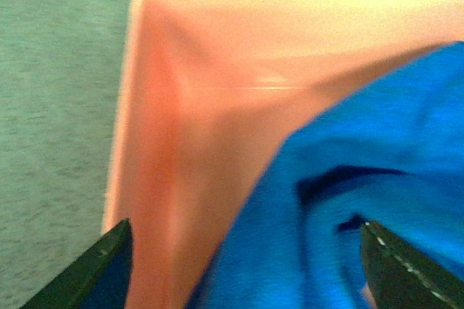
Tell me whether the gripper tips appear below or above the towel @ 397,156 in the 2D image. below
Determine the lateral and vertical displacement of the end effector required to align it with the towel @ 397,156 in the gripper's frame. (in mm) right: 102 and down: 36
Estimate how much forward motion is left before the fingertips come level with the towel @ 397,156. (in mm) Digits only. 102
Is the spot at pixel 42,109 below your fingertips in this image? no
